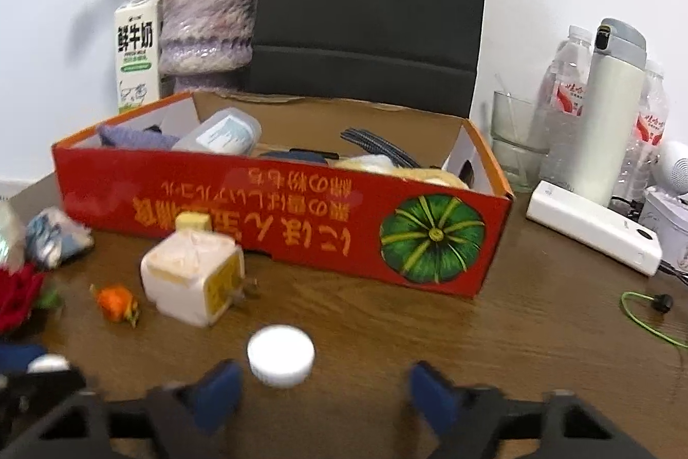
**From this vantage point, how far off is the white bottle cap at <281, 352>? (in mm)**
approx. 171 mm

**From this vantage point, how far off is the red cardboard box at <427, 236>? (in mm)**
approx. 209 mm

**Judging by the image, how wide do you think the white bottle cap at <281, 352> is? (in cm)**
approx. 3.0 cm

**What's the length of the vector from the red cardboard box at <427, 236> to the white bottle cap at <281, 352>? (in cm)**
approx. 10.3 cm

